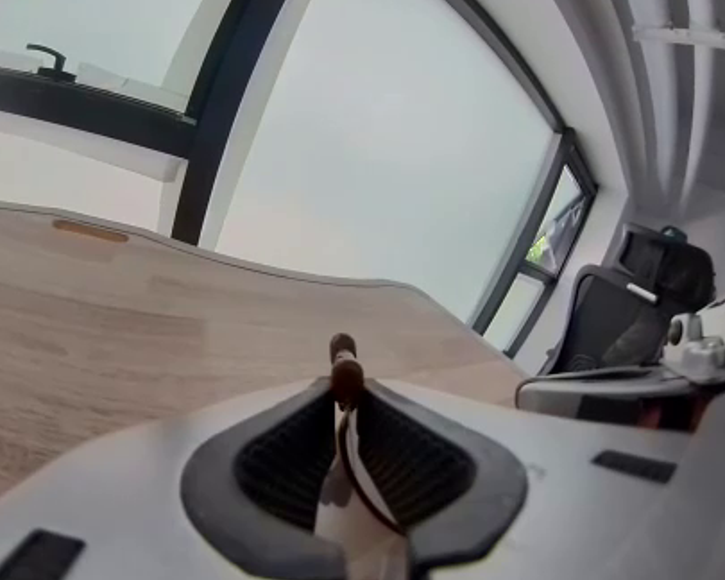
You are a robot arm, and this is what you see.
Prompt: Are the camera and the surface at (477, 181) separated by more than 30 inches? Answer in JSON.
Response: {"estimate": true}

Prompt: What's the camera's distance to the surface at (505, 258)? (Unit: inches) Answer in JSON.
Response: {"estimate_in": 61.6}

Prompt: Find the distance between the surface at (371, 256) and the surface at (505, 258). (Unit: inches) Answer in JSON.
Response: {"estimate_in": 38.6}

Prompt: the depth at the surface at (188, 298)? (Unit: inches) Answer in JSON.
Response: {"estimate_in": 10.7}

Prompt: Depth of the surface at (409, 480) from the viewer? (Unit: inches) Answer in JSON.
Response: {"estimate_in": 3.0}

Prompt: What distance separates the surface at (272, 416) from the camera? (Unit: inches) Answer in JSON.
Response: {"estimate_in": 2.9}

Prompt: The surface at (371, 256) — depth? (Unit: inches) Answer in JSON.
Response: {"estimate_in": 42.1}

